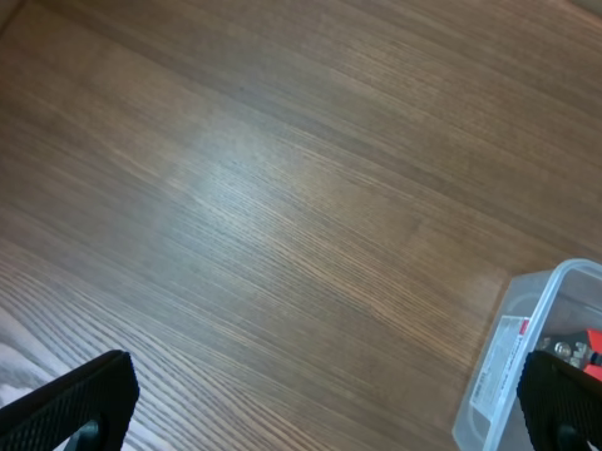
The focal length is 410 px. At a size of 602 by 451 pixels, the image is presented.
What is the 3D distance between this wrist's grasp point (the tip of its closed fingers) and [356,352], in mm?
292

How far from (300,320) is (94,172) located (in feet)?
0.820

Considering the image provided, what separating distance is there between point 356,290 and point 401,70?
0.742 ft

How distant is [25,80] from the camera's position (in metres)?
0.438

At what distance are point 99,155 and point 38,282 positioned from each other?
0.441 ft

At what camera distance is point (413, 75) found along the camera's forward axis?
0.407m

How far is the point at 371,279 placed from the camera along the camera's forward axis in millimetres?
380

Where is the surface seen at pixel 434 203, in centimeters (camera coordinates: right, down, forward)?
(13.0, -2.1, 38.6)

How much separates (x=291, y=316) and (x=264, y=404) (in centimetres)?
8.2

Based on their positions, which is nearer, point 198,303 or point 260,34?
point 198,303

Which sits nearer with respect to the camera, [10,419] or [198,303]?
[10,419]

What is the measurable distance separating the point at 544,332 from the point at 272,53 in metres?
0.380

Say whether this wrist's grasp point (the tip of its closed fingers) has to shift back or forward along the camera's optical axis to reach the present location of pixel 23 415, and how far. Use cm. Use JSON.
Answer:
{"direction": "back", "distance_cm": 2.8}

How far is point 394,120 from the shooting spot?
401 millimetres

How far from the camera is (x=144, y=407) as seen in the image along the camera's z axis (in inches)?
14.97

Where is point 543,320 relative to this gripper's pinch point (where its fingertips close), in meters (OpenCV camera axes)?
(0.162, 0.032, 0.173)

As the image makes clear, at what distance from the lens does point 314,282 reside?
0.384m

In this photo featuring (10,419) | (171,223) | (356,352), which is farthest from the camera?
(171,223)

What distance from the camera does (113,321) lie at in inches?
15.51

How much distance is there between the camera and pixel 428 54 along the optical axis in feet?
1.341

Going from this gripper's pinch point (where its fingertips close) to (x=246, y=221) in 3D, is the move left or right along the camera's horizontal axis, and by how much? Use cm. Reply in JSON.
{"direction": "left", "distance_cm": 5.8}

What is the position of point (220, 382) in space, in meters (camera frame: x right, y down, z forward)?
(-0.073, 0.144, 0.378)

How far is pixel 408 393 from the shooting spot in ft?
1.189

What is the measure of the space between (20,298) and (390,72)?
1.387 feet

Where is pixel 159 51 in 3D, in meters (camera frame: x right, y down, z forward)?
(-0.145, -0.180, 0.432)

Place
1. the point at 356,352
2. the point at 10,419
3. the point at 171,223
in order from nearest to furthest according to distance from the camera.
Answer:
the point at 10,419, the point at 356,352, the point at 171,223
